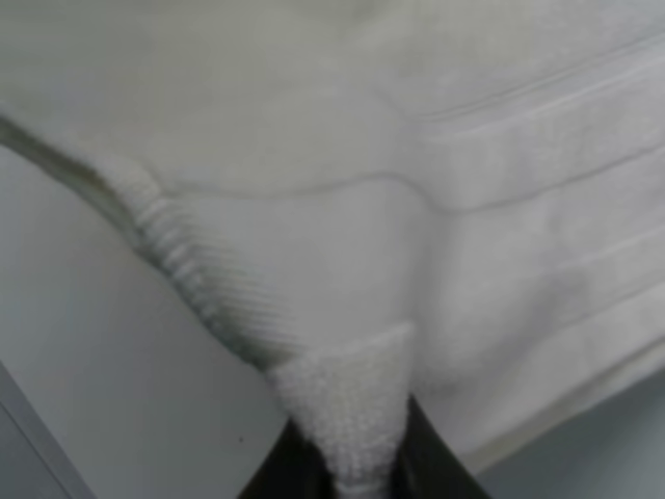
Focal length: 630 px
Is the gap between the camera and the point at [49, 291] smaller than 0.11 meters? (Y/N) N.
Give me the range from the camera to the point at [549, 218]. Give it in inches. It's roughly 9.3 inches from the lens.
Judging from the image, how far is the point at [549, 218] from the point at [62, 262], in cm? Close to 18.7 centimeters.
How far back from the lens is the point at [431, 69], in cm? The depth is 23.7 centimeters.
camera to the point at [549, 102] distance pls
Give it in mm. Roughly 234 millimeters from the viewpoint.
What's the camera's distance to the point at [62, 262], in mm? About 249 millimeters.
